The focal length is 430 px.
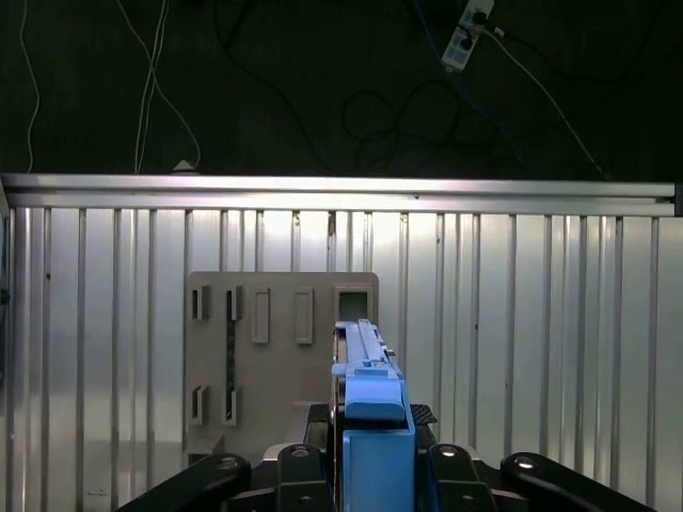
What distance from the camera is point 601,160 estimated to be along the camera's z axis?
1302 mm

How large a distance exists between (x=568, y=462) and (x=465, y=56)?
119.5 centimetres

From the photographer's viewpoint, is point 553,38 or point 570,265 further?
point 553,38

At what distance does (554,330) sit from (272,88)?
3.702ft

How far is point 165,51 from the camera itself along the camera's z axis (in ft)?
4.314

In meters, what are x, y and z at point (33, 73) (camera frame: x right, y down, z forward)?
(-0.966, -0.595, 1.325)

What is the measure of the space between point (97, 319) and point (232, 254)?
0.553 ft

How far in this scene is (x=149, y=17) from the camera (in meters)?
1.316

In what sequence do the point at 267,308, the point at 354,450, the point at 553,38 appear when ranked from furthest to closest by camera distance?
the point at 553,38, the point at 267,308, the point at 354,450

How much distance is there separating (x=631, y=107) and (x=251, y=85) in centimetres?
118.1

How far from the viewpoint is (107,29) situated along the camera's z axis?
4.334 feet

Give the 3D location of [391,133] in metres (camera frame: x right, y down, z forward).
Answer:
(0.160, -0.390, 1.301)

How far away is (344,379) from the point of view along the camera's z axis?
5.86 inches

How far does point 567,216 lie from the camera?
1.538ft

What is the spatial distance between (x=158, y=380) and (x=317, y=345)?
0.602ft

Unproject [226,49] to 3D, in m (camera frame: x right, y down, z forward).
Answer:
(-0.349, -0.658, 1.309)

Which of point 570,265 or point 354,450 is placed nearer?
point 354,450

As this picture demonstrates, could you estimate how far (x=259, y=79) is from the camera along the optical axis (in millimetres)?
1307

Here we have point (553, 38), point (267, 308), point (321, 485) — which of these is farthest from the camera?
point (553, 38)

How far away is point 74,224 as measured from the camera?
18.49 inches

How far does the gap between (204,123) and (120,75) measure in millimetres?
312

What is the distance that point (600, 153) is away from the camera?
4.270 ft

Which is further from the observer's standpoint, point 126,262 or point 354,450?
point 126,262
